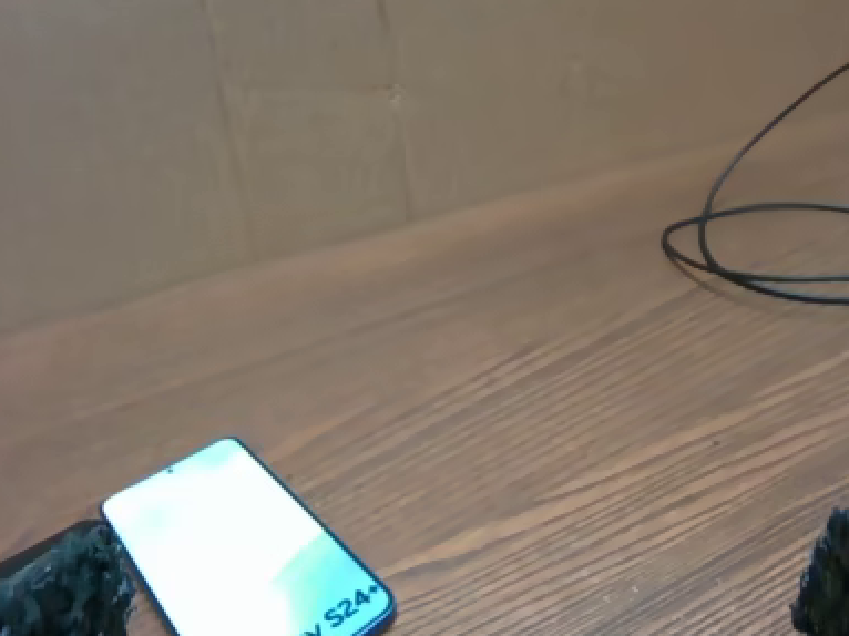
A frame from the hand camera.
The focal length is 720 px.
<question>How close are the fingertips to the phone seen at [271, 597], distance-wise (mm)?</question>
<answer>~226 mm</answer>
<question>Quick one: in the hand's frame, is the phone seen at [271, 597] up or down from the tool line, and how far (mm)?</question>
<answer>down: 160 mm</answer>
